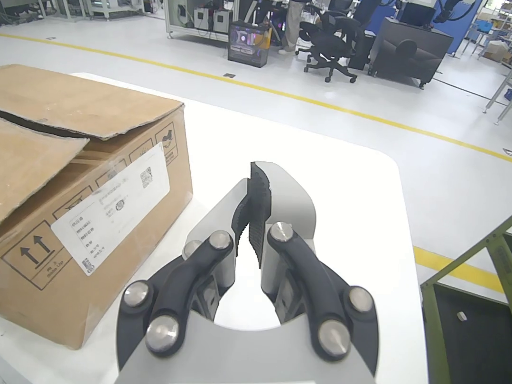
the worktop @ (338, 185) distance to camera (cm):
45
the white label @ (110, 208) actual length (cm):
12
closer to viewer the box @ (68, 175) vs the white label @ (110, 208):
box
